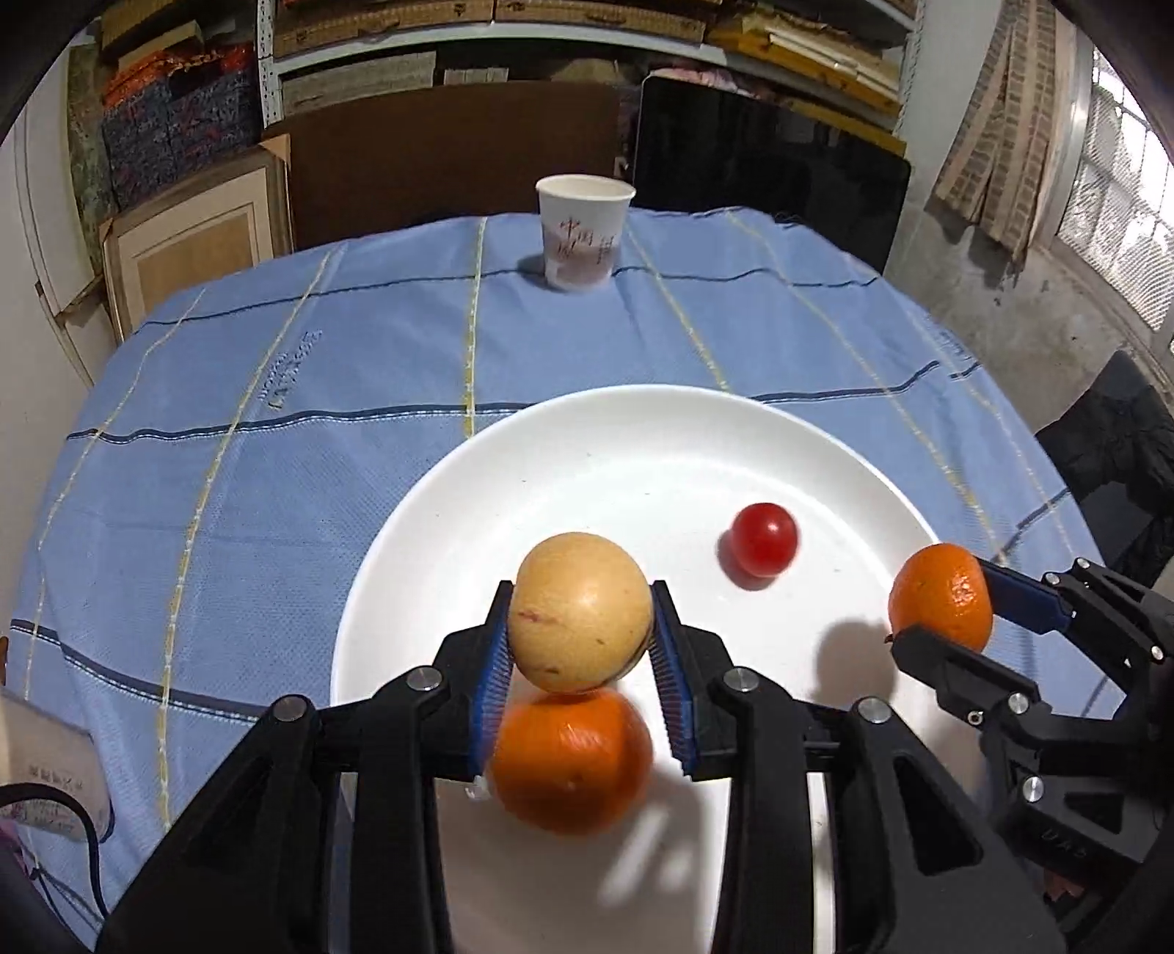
Operator: Which side edge of the image, left or right, would the orange at (939, 588) reach if pushed sideways along the longest route out?
Robot: left
Operator: A lid slides in horizontally and hides the small red tomato at (764, 534) only after hiding the pale yellow fruit at (580, 607). From which side of the image does it enter: right or left?
Robot: left
Operator: To carry something from the pale yellow fruit at (580, 607) over to the small red tomato at (764, 534), which direction in the camera image does the arm travel, left or right?
Robot: right
